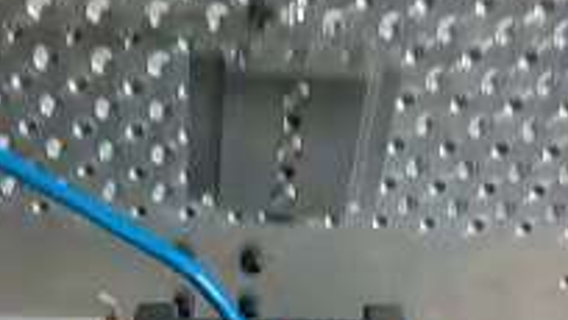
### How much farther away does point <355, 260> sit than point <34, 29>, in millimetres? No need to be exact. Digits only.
67

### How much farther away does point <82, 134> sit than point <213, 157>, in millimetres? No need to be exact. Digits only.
133

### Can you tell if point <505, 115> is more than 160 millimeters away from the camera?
Yes

